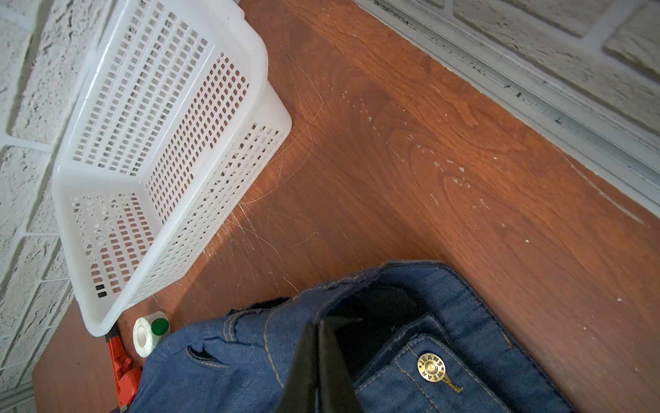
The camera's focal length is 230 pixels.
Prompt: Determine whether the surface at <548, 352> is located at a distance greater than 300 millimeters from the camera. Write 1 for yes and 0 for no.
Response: 0

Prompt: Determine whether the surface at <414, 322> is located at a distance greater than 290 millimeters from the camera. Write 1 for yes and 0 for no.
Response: 0

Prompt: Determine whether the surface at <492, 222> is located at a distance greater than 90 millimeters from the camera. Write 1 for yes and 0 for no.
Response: 1

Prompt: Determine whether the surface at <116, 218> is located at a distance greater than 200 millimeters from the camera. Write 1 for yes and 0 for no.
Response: 1

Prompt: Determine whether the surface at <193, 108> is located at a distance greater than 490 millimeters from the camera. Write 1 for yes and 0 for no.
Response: 0

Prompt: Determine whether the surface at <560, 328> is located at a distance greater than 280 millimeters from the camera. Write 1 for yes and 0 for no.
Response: 0

